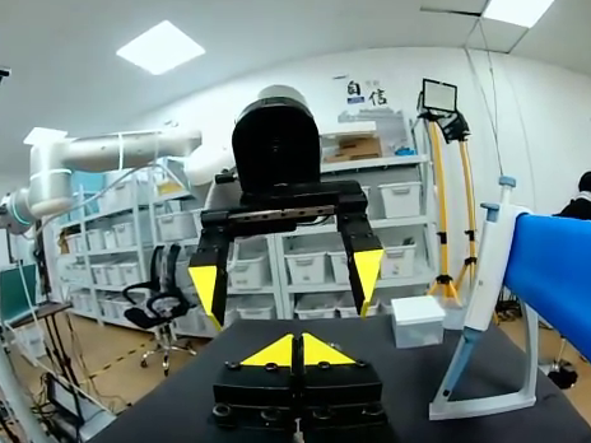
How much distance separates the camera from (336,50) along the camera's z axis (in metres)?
2.25

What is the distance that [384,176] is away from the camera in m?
2.16

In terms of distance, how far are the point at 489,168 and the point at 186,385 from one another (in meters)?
2.64

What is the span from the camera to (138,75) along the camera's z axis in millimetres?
2074

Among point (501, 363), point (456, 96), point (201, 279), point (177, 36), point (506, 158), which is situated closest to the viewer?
point (201, 279)

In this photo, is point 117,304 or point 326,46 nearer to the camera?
point 326,46

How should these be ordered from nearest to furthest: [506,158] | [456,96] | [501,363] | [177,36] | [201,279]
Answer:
[201,279] → [501,363] → [456,96] → [177,36] → [506,158]

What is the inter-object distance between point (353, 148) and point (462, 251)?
1.30 meters

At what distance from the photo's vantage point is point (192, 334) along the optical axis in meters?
2.17

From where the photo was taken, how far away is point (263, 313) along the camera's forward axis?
2015 millimetres

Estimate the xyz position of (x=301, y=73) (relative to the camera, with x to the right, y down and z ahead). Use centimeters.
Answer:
(5.1, -147.3, 237.5)

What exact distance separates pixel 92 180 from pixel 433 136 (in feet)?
12.59

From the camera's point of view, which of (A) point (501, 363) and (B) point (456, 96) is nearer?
(A) point (501, 363)

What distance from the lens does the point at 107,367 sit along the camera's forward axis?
1.61 m

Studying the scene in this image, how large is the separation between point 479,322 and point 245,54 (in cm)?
269.5

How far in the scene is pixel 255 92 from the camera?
2.50 metres

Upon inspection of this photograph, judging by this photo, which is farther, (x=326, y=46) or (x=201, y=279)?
(x=326, y=46)

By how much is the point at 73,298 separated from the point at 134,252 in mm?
1645

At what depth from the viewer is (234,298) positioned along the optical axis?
2323 mm

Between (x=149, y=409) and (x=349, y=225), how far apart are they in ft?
1.43

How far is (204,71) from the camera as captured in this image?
2367 millimetres

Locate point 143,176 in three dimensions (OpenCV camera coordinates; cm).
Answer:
(-156.0, -48.9, 242.6)

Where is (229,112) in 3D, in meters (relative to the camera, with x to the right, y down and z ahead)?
(-0.676, -1.134, 2.570)
